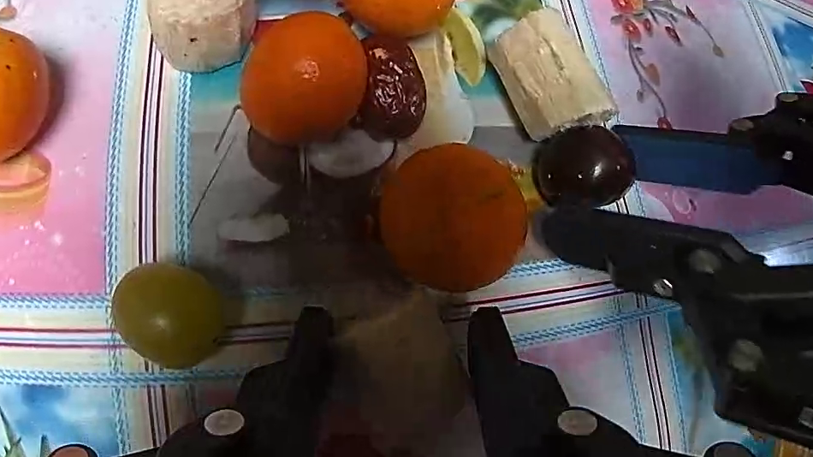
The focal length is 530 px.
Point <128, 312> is 0.018 meters above the work surface.
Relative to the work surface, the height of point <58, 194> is 0.000 meters.
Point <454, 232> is 0.027 meters above the work surface.
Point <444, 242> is 0.025 meters above the work surface.
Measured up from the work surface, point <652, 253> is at 0.039 meters.
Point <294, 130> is 0.018 meters above the work surface.
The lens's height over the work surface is 0.133 meters.
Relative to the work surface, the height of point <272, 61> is 0.026 meters.
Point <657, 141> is 0.025 meters above the work surface.
